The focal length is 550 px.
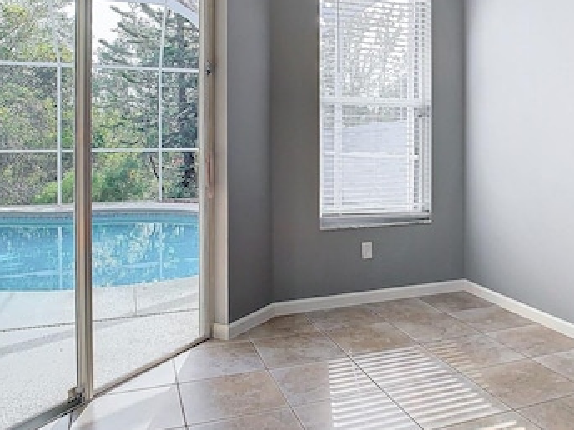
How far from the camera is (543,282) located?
324 centimetres

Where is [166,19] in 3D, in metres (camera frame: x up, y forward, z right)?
(1.01, 2.89, -0.61)

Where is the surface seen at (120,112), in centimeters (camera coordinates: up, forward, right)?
(49, 270, -75)

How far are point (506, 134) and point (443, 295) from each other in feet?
4.17

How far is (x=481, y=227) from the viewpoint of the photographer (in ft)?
12.6

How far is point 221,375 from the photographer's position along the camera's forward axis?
2.85 meters

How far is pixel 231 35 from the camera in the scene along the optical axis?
3.16m

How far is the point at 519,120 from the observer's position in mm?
3347

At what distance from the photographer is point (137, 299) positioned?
117 inches

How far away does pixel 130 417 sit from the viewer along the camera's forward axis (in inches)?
98.0

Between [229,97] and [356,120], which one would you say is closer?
[229,97]

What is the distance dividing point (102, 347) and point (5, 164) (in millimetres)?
965

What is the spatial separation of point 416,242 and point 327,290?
732 mm

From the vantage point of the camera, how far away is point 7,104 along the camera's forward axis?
226 cm

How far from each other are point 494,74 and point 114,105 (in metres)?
2.41

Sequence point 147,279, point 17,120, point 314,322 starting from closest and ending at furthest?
point 17,120 → point 147,279 → point 314,322

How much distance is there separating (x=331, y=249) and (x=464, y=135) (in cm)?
131

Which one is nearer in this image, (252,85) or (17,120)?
(17,120)

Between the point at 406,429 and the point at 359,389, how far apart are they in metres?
0.40

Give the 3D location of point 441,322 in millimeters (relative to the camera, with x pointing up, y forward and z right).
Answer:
(-666, 3421, 965)

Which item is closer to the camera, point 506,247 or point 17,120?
point 17,120

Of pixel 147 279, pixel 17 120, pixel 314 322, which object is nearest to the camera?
pixel 17 120

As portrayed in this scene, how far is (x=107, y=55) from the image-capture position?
261cm
